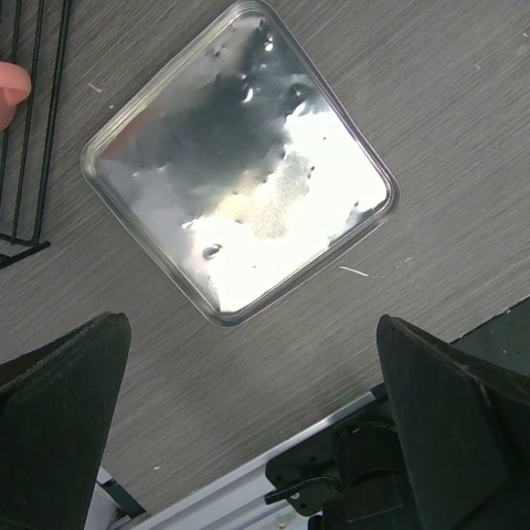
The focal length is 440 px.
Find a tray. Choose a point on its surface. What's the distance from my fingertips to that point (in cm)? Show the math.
Where the fingertips would meet: pixel (251, 320), depth ≈ 14.9 cm
Tray: pixel (236, 170), depth ≈ 33.0 cm
Forward = object depth − fingertip depth = 33.0 − 14.9 = 18.1 cm
Right of the fingertips ≈ -1.5 cm
Down from the fingertips ≈ -9.2 cm
Total distance = √(forward² + right² + down²) = √(18.1² + (-1.5)² + (-9.2)²) = 20.4 cm
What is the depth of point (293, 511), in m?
0.425
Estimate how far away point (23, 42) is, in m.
0.312
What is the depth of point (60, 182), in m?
0.344
